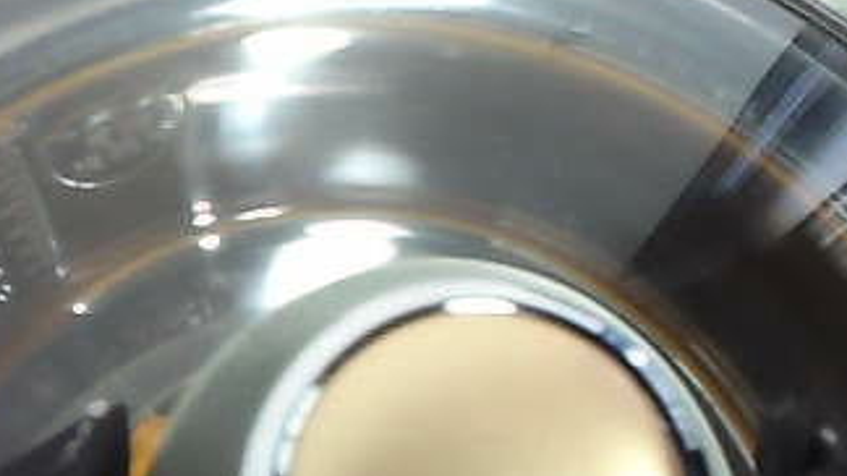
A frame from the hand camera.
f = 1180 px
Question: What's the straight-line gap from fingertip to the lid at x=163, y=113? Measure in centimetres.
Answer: 10

